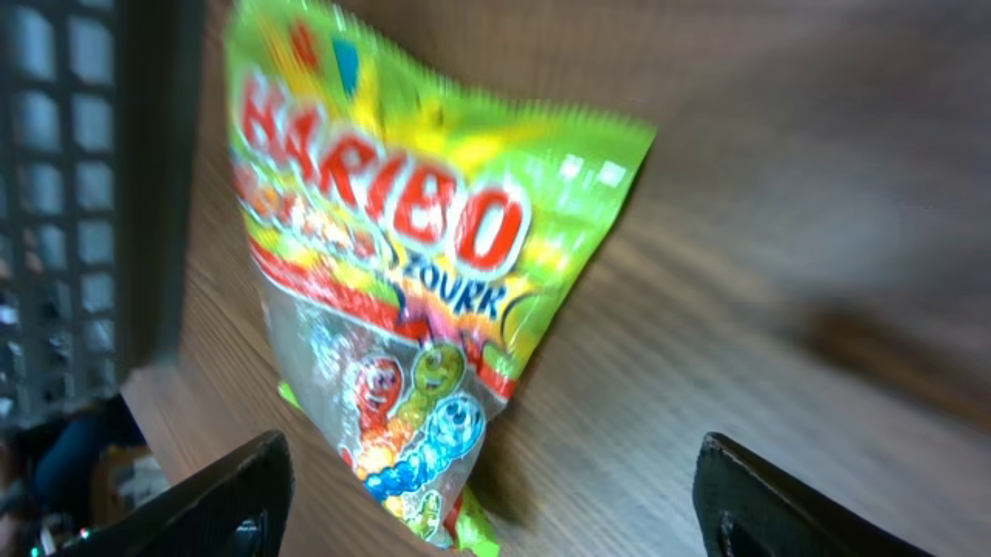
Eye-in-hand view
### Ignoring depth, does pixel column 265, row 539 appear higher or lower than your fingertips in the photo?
In the photo, pixel column 265, row 539 appears lower than the fingertips.

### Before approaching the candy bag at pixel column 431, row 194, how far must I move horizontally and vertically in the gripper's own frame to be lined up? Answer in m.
Move 0.017 m to the left and 0.033 m up.

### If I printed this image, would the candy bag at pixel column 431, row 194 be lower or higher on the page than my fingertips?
The candy bag at pixel column 431, row 194 is higher in the image.

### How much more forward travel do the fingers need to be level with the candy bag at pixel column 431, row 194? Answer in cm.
6.7 cm or so.

